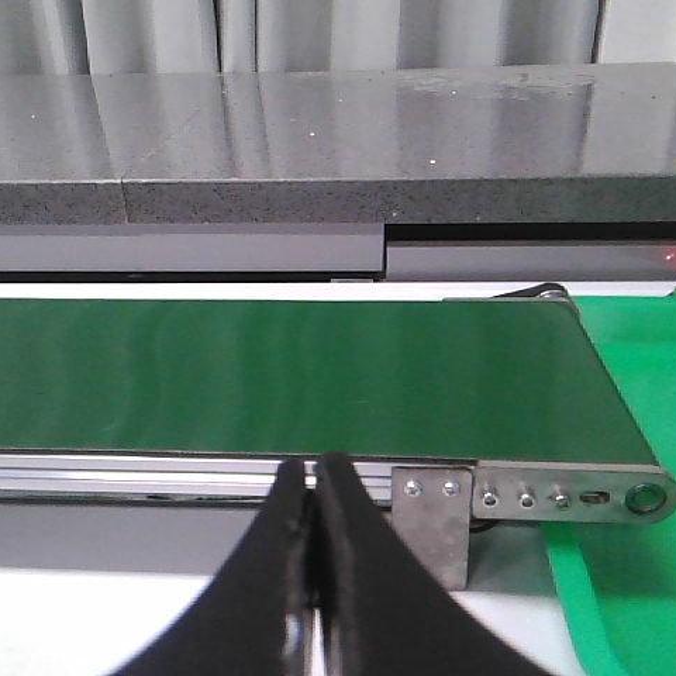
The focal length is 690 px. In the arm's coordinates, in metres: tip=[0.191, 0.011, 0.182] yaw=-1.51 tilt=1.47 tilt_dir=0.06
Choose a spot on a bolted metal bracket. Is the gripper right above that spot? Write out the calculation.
Bolted metal bracket: pixel (430, 496)
Where the gripper would land: below the image
Error right in the image ~ 0.046 m
Error up in the image ~ 0.140 m
Image right, in the arm's axes = (cos(yaw), sin(yaw)) = (cos(-1.51), sin(-1.51)) = (0.061, -0.998)
Image up, in the arm's axes = (-sin(yaw), cos(yaw)) = (0.998, 0.061)
Move = error right * image right + error up * image up = 0.046 * (0.061, -0.998) + 0.140 * (0.998, 0.061) = (0.143, -0.037) m
New position = tip + move = (0.191, 0.011) + (0.143, -0.037) = (0.334, -0.026) m
Length of the move = sqrt(0.143**2 + (-0.037)**2) = 0.148 m
Lined up (within 0.02 m)? 0.148 >= 0.02, so no
